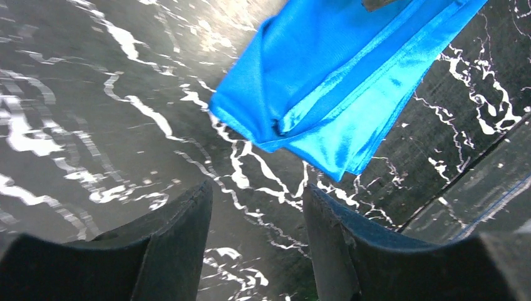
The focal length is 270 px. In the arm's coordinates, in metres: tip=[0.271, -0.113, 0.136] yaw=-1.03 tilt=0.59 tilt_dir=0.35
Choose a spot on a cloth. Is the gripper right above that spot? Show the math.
Cloth: at (323, 78)
Spot straight below the gripper: (242, 135)
Error right in the image ~ 0.073 m
Error up in the image ~ 0.054 m
Image right, in the arm's axes = (cos(yaw), sin(yaw)) = (cos(-1.03), sin(-1.03)) = (0.515, -0.857)
Image up, in the arm's axes = (-sin(yaw), cos(yaw)) = (0.857, 0.515)
Move = error right * image right + error up * image up = 0.073 * (0.515, -0.857) + 0.054 * (0.857, 0.515) = (0.084, -0.035) m
New position = tip + move = (0.271, -0.113) + (0.084, -0.035) = (0.355, -0.148) m
Length of the move = sqrt(0.084**2 + (-0.035)**2) = 0.091 m
Lined up (within 0.02 m)? 0.091 >= 0.02, so no
